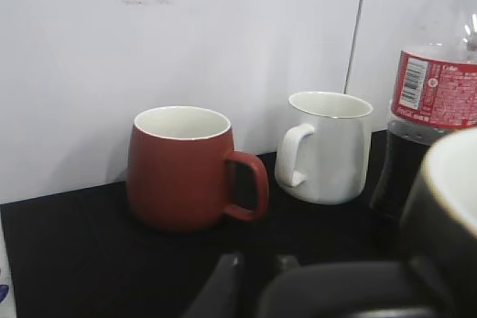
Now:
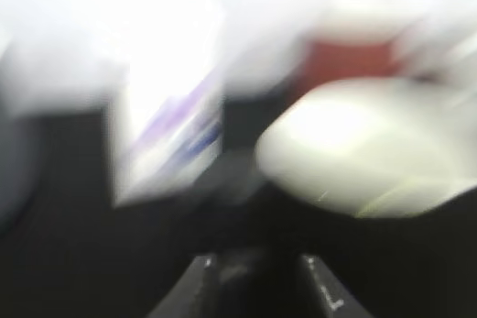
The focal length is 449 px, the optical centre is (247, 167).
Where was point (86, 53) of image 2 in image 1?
out of view
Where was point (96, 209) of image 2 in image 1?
out of view
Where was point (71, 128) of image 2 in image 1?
out of view
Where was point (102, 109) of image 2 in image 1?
out of view
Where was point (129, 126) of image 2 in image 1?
out of view
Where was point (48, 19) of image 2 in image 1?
out of view
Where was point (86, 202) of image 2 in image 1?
out of view
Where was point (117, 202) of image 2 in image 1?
out of view
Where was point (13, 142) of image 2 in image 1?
out of view
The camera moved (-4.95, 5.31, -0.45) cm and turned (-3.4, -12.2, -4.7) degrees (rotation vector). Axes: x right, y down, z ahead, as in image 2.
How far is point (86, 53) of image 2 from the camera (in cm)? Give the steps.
Match in image 1: out of view, so can't triangulate
Depth by eye: about 38.9 cm
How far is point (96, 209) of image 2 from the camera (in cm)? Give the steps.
Match in image 1: out of view, so can't triangulate
Depth by eye: about 27.5 cm
